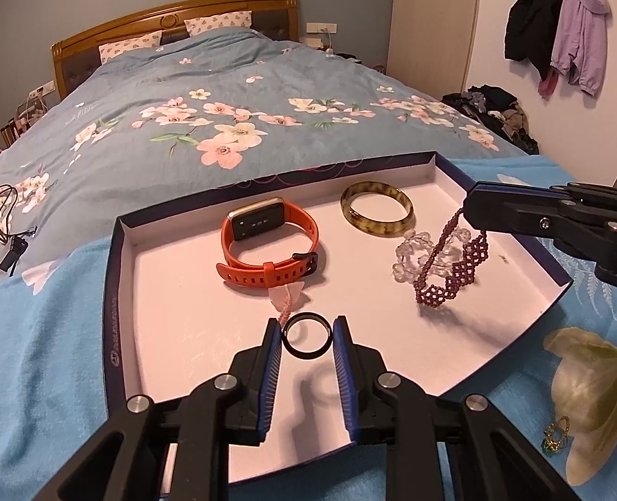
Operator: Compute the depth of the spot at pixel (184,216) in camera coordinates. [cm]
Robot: 20.6
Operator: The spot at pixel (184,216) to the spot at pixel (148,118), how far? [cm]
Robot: 44.4
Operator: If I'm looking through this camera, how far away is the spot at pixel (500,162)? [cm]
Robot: 33.6
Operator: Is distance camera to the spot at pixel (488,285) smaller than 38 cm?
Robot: yes
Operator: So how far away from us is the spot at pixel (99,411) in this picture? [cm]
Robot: 11.4
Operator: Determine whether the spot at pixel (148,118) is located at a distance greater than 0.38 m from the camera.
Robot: yes
